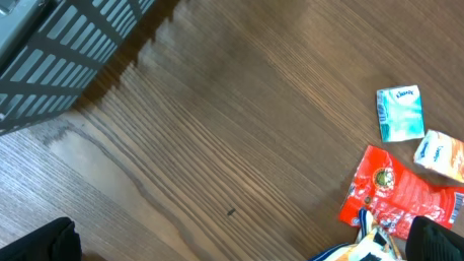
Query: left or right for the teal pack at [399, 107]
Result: Right
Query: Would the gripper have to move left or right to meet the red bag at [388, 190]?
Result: Right
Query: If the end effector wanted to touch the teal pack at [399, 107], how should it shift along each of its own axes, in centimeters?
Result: Right 21.0 centimeters, down 10.9 centimeters, forward 33.5 centimeters
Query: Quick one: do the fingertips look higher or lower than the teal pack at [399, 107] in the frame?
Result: Lower
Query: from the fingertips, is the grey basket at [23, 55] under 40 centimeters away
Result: Yes
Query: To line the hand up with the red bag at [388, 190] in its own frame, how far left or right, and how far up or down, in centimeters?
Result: Right 19.8 centimeters, down 21.4 centimeters
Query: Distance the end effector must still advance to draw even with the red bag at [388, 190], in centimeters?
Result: 29.1 centimeters
